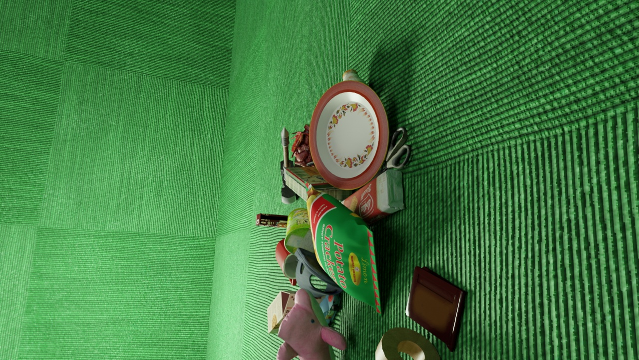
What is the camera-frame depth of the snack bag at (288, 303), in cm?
119.5
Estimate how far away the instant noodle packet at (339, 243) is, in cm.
92.1
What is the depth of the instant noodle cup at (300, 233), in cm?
123.4
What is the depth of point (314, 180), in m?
1.087
